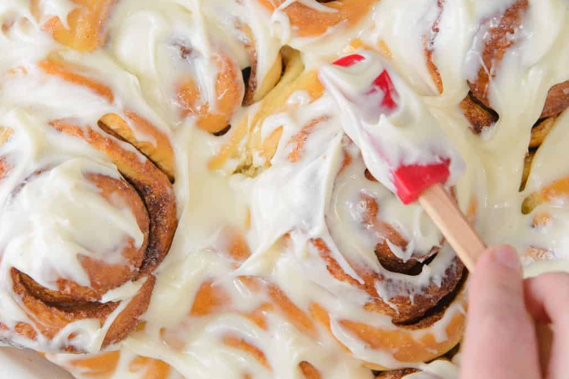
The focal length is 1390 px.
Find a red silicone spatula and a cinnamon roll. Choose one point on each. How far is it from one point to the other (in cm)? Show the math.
Red silicone spatula: pixel (407, 152), depth ≈ 43.4 cm
Cinnamon roll: pixel (345, 231), depth ≈ 46.0 cm
Offset across the image ≈ 3.1 cm
Depth offset = 46.0 - 43.4 = 2.6 cm
Total distance = √(offset across the image² + depth offset²) = √(3.1² + 2.6²) = 4.0 cm
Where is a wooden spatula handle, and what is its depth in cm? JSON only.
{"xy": [472, 250], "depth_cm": 41.3}
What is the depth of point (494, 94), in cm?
45.9
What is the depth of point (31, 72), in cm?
48.2
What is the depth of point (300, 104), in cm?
48.0
